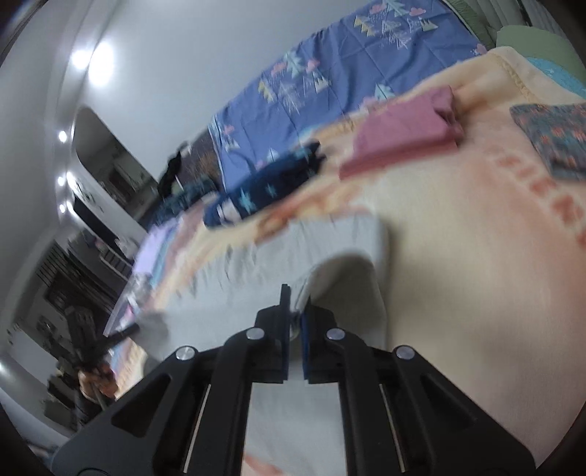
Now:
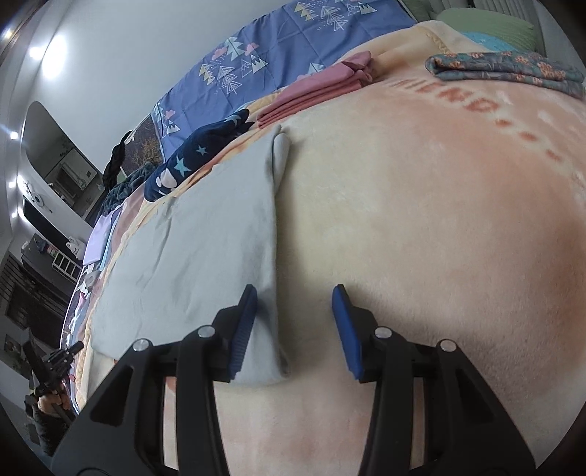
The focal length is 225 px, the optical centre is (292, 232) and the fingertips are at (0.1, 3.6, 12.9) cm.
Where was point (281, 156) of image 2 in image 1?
[384, 256]
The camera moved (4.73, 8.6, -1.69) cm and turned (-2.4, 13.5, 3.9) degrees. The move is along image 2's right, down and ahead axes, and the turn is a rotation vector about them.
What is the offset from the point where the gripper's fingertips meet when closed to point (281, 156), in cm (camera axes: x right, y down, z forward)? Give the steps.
In image 1: (384, 256)
Lens distortion: small
Corrected for the turn = (384, 256) rotated by (2.4, -13.5, -3.9) degrees = (327, 241)
Shift in y = 241 - 156 = 85 px
Pixels from centre = 241 - 232 = 9 px
Depth = (focal length * move down - pixels from centre * move ahead) / shift = (225 * 8.6 - 9 * (-1.69)) / 85 = (1935 - (-15.21)) / 85 = 1950.21 / 85 = 22.9 cm
Right of the camera: about -1.2 cm
Down from the camera: about -8.0 cm
Offset = (right, down, depth) - fingertips = (-1.2, -8.0, 22.9) - (0.1, 3.6, 12.9) = (-1.3, -11.6, 10.0) cm
Between the fingers? no
